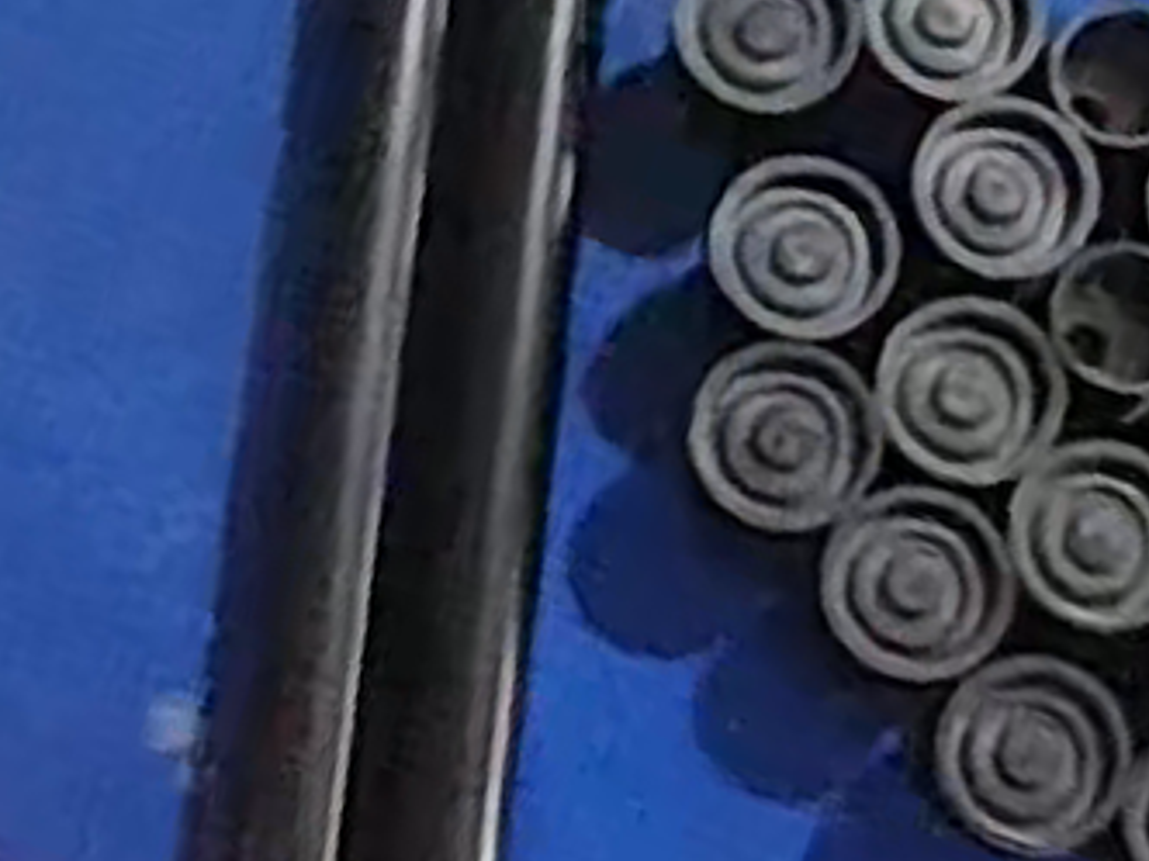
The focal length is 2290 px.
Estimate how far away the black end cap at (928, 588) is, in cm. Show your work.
Endpoints: (915, 490), (915, 688)
Real span ≈ 3.8 cm
Apparent span = 688 - 490 = 198 px
Distance from the camera = focal length · real span / apparent span = 2290 · 3.8 / 198 = 43.9 cm
